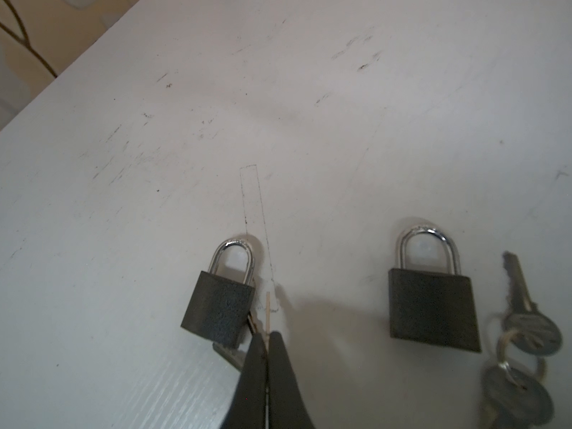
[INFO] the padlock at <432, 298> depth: 103 mm
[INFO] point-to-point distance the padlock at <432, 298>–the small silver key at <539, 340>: 42 mm
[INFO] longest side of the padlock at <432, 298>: 53 mm
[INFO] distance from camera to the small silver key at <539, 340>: 97 mm
